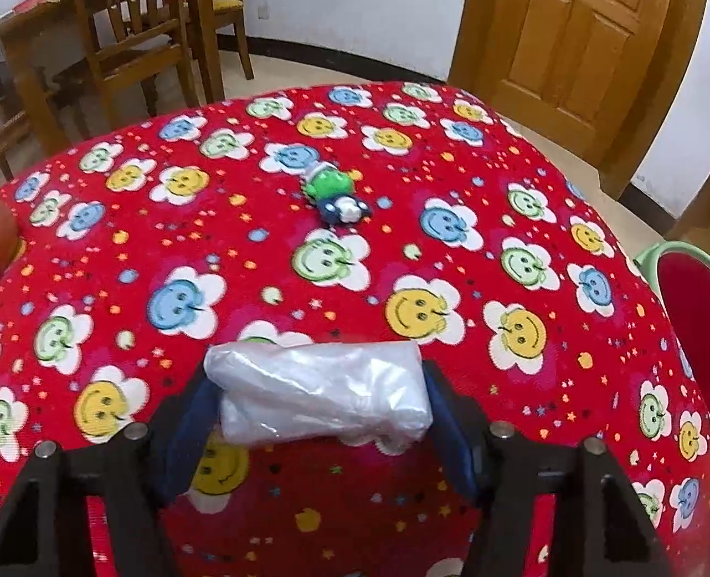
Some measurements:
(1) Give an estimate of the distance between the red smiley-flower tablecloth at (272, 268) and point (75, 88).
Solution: 1171 mm
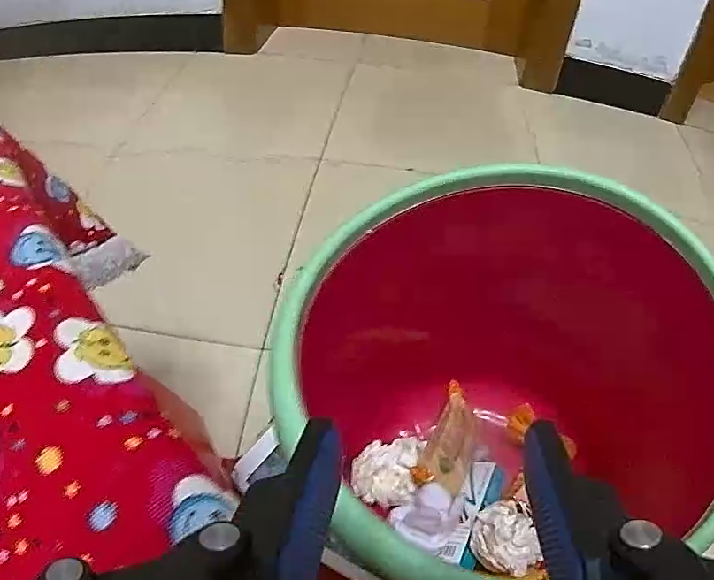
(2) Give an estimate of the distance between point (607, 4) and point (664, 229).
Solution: 1279 mm
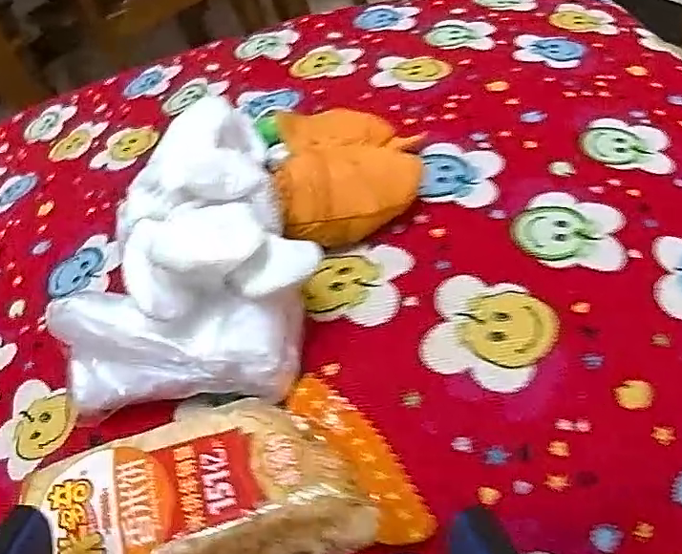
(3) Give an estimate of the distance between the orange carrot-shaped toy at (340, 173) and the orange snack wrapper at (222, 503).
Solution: 111 mm
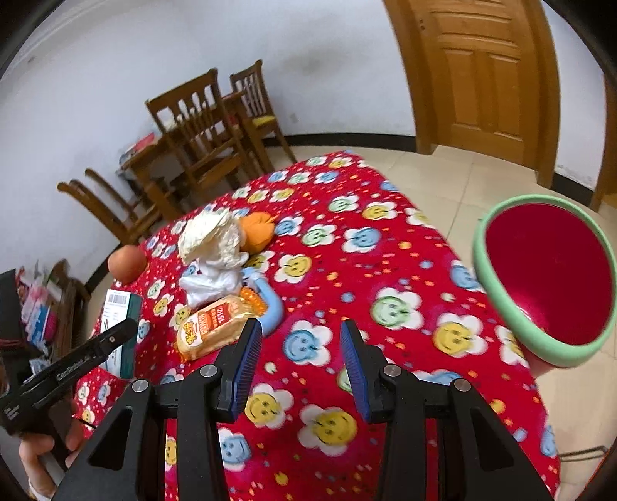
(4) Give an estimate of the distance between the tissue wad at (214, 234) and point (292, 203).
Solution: 150 mm
